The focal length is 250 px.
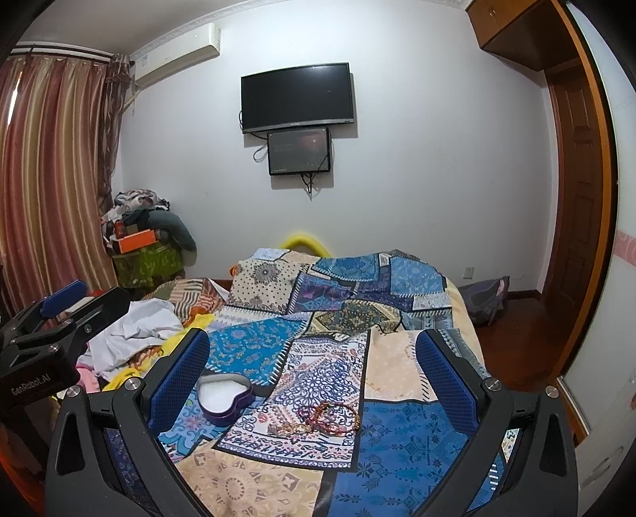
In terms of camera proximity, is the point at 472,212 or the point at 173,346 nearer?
the point at 173,346

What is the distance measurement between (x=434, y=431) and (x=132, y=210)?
6.478 ft

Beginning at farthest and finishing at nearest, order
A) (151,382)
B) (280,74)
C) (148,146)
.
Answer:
(148,146) > (280,74) > (151,382)

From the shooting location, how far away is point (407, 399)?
1.004 ft

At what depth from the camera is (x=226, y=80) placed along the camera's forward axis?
1363 millimetres

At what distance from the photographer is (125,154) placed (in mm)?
1653

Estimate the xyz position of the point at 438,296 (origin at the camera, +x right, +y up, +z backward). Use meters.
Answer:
(0.415, -0.109, -0.712)

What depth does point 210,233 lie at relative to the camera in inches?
69.91

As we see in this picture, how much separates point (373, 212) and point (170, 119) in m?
1.77

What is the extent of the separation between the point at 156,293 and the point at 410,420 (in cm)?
133.0

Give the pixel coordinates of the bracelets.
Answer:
(322, 418)

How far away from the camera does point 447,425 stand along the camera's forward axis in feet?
0.79

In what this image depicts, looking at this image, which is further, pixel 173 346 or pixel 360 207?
pixel 360 207

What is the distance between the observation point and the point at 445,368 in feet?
0.27

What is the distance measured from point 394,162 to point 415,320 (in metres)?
1.14

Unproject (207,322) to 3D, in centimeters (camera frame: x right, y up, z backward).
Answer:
(-32.9, -19.1, -72.9)

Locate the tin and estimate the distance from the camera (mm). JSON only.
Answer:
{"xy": [225, 398], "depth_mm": 340}

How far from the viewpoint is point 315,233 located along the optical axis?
166.0cm

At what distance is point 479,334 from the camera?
50.99 inches
